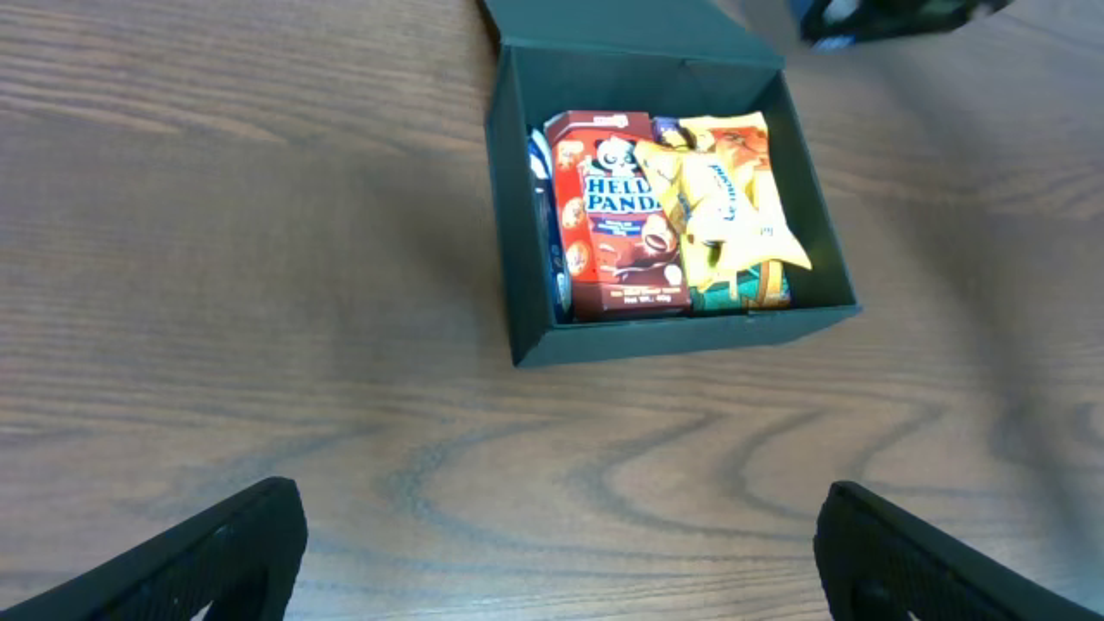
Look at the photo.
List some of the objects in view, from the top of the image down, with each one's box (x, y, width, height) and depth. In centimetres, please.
1. dark green box: [483, 0, 376, 366]; 36.6 cm
2. yellow snack bag: [654, 114, 157, 195]; 35.4 cm
3. blue snack package: [528, 129, 43, 194]; 36.9 cm

